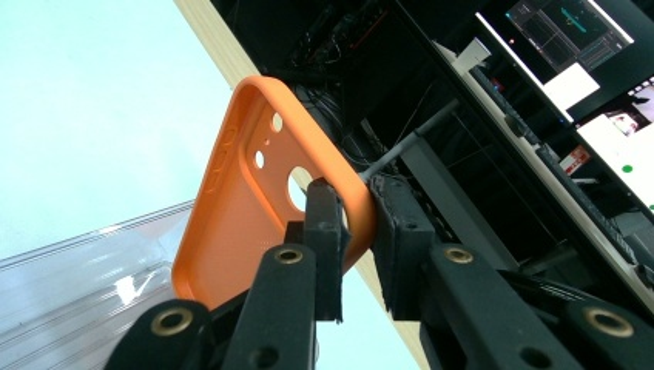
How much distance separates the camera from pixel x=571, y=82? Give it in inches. 46.8 inches.
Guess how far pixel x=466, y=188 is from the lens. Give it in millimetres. 1612 millimetres.
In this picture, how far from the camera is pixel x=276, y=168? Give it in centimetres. 12.8 centimetres.
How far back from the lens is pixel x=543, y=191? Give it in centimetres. 81.9 centimetres.
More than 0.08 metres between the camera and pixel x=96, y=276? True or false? True.
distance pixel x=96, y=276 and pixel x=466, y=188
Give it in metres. 1.636 metres.
